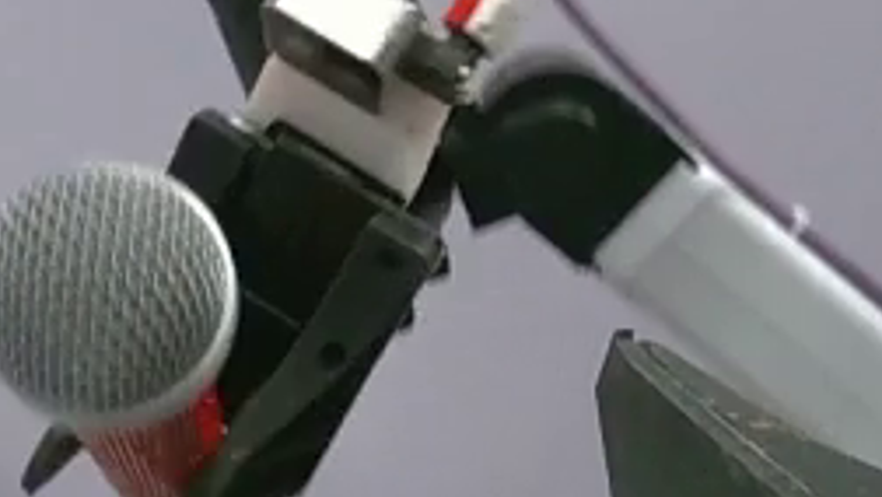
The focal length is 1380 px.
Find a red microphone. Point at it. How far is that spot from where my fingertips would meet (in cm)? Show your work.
Where the fingertips would meet: at (209, 378), depth ≈ 14.9 cm
Red microphone: at (99, 278), depth ≈ 25.3 cm
Forward = object depth - fingertip depth = 25.3 - 14.9 = 10.4 cm
Right of the fingertips ≈ -2.5 cm
Down from the fingertips ≈ -0.5 cm
Distance = sqrt(forward^2 + right^2 + down^2) = sqrt(10.4^2 + (-2.5)^2 + (-0.5)^2) = 10.7 cm
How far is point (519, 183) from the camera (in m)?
0.469
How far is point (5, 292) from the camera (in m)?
0.259
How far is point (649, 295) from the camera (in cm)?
48.5
